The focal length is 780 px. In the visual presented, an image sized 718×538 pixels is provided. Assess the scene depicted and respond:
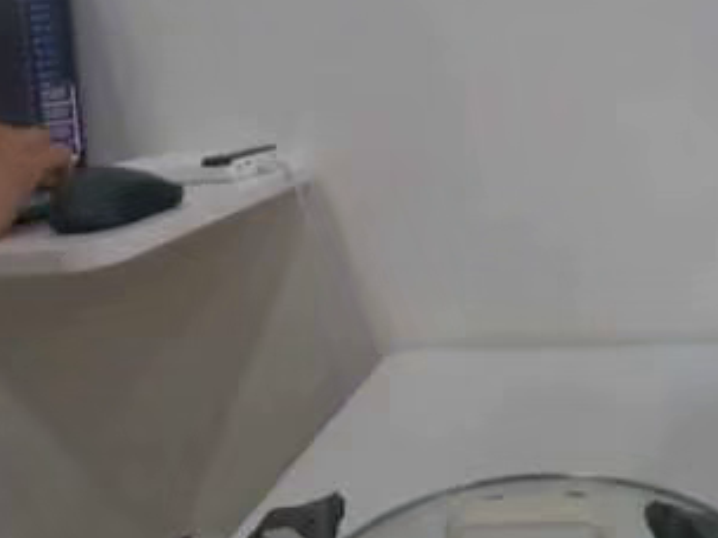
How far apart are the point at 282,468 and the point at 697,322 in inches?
20.38

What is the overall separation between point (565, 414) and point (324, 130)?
15.11 inches

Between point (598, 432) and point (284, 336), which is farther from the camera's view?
point (284, 336)

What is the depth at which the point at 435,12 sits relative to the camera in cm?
75.1

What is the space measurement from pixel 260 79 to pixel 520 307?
0.356 metres

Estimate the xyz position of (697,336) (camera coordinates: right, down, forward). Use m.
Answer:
(0.339, 0.067, 0.738)

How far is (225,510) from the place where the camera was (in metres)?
1.002

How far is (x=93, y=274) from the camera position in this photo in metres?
0.969

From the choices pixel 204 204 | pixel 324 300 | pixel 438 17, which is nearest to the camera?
pixel 204 204

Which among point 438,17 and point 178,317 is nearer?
point 438,17

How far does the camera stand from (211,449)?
3.216 ft

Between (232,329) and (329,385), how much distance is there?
13.1 centimetres

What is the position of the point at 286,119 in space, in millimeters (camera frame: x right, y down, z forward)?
(-71, -153, 833)

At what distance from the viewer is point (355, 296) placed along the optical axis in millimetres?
859

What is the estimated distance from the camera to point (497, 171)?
768mm

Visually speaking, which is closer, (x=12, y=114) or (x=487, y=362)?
(x=487, y=362)

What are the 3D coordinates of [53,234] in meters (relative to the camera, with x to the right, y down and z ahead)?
(-0.216, -0.023, 0.594)

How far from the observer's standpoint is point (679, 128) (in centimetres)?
69.7

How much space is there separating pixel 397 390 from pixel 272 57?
1.180ft

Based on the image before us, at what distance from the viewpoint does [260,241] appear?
2.887ft

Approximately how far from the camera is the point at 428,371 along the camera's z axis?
0.769 m

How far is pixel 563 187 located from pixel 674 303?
16.0 cm

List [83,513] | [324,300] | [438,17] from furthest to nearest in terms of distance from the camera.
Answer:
[83,513]
[324,300]
[438,17]
